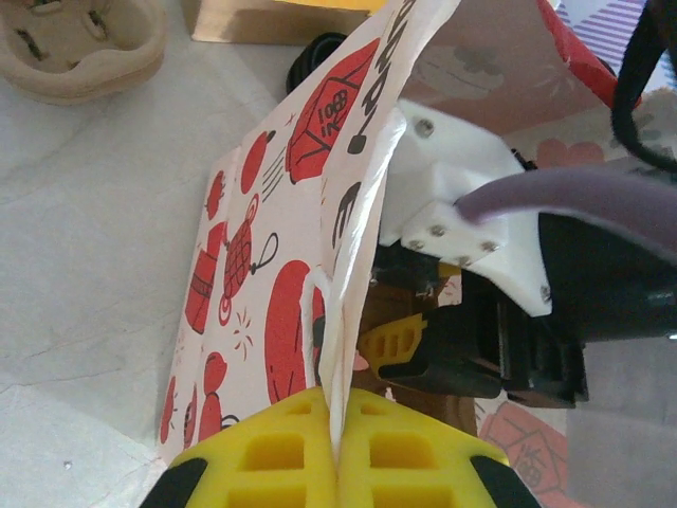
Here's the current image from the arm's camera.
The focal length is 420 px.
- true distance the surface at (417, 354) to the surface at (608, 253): 3 inches
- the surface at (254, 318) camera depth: 6 inches
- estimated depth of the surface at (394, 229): 4 inches
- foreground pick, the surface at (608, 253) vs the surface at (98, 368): the surface at (608, 253)
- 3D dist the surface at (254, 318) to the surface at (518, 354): 4 inches
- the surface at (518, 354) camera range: 5 inches
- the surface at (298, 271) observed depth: 5 inches
